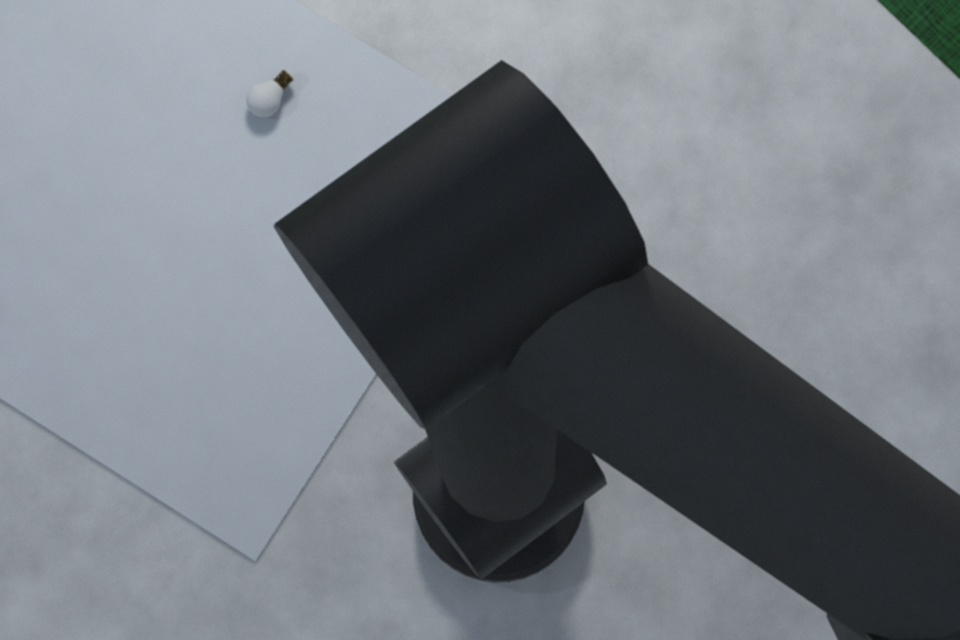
1. depth from camera for the bulb at x=268, y=95
I need it in cm. Leave out the unit.
145
2. For the surface at x=558, y=528 and the surface at x=939, y=33, which is farther from the camera?
surface at x=939, y=33
3. Checking: how far is the bulb at x=268, y=95 from the surface at x=535, y=571, in cm? Leave out the unit.
40
